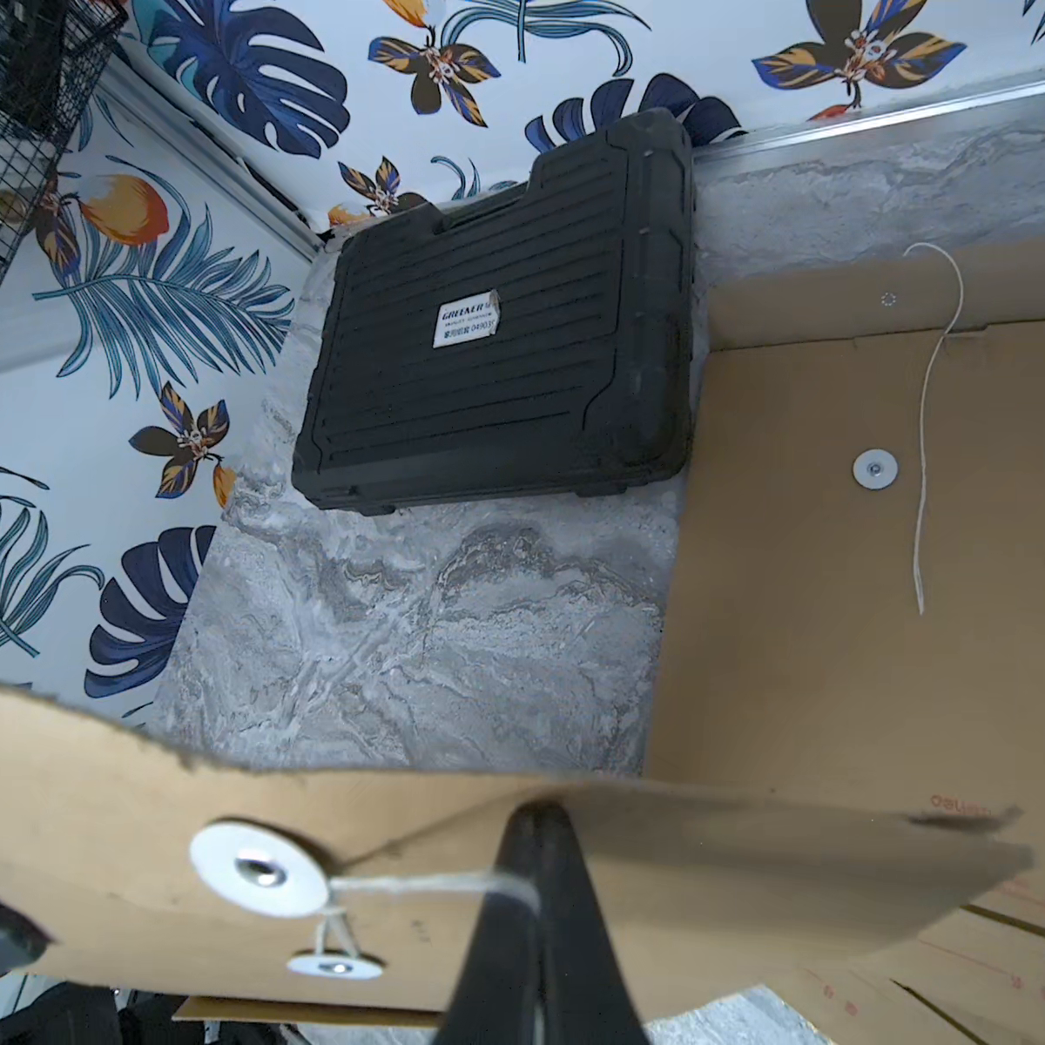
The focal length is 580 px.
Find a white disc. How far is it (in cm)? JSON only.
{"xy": [252, 865], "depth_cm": 11.3}
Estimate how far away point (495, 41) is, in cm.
50.6
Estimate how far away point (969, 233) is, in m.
0.39
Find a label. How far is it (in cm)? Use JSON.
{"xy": [468, 317], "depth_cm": 48.7}
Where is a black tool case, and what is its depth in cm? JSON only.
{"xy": [549, 404], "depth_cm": 41.9}
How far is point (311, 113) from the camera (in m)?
0.64
